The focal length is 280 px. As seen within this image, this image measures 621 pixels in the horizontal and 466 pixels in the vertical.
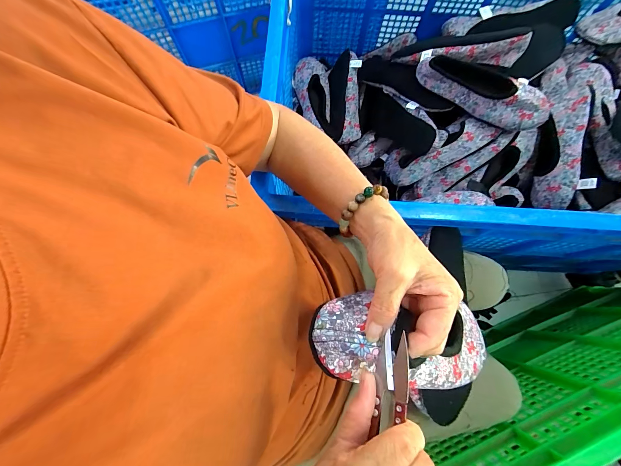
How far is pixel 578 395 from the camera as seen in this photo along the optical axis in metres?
0.436

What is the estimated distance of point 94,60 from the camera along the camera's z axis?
0.161 m

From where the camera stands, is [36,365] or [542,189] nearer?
[36,365]

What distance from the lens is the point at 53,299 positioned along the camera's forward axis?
0.131 m

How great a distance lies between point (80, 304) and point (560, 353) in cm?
79.4

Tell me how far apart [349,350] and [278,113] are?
26.4 cm

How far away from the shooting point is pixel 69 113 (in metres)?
0.145

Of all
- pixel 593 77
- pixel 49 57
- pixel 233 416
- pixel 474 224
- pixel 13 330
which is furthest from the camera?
pixel 593 77

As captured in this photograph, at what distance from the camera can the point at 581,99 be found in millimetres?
601

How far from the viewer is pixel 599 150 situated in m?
0.655

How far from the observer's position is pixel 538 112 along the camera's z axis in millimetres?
558

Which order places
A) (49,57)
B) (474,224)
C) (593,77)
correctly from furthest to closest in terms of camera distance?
1. (593,77)
2. (474,224)
3. (49,57)

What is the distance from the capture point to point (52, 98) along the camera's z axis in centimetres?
14.0

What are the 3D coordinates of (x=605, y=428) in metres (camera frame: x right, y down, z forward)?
(0.371, 0.246, 0.357)

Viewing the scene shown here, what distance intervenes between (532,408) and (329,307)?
1.512 ft

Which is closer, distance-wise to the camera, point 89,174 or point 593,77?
point 89,174

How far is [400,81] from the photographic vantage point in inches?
26.11

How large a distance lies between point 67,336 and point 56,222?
54 millimetres

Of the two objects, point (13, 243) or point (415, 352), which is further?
point (415, 352)

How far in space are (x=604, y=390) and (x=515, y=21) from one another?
29.51 inches

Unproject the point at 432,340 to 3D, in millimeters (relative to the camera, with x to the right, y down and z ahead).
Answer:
(88, 78, 205)

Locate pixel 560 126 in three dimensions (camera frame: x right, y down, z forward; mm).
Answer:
(551, -234, 625)

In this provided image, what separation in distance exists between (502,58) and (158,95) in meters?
0.711
